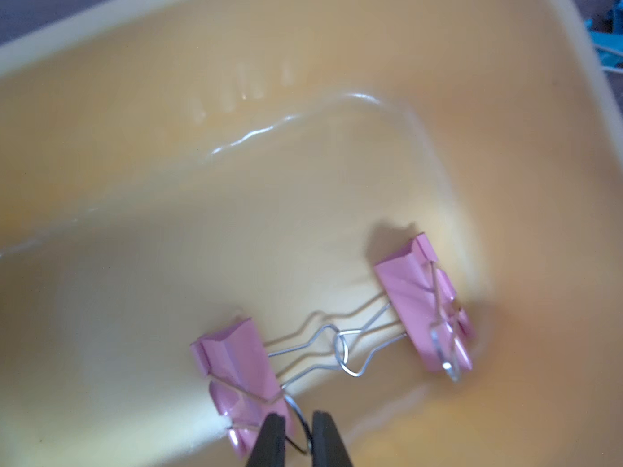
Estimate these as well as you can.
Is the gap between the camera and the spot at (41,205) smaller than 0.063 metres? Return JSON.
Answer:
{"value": false}
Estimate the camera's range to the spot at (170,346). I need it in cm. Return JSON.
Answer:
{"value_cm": 12.8}
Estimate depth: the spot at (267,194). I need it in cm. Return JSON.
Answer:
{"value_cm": 13.7}
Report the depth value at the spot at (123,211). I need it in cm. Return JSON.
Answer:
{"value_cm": 12.7}
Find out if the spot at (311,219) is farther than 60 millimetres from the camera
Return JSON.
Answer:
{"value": true}
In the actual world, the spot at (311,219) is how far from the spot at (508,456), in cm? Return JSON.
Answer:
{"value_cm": 11.1}
